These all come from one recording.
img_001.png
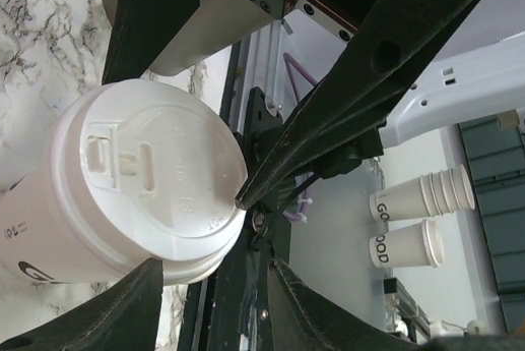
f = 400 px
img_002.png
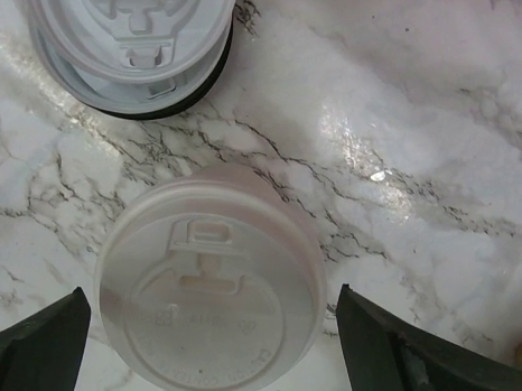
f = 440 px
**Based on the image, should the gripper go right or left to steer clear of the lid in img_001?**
right

